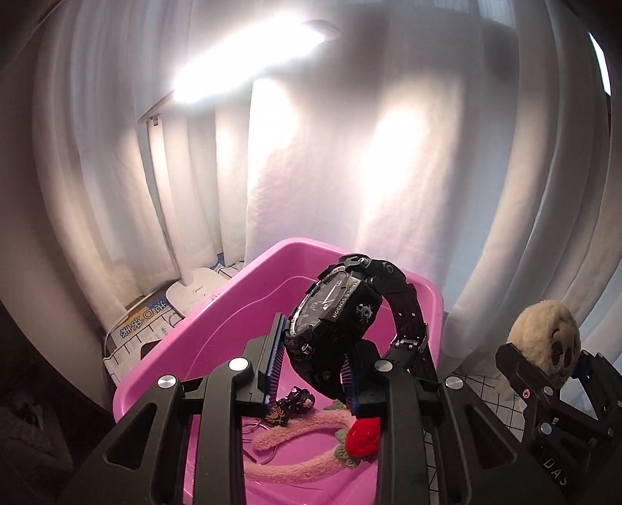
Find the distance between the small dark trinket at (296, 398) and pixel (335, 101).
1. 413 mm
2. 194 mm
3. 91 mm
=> 1
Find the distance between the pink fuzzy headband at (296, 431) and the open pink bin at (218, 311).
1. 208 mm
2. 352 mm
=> 1
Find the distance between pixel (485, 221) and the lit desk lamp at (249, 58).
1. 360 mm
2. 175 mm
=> 1
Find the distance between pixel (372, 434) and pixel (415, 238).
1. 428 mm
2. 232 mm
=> 2
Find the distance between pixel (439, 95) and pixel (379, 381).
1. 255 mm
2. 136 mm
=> 1
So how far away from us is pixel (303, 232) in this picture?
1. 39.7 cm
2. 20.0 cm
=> 1
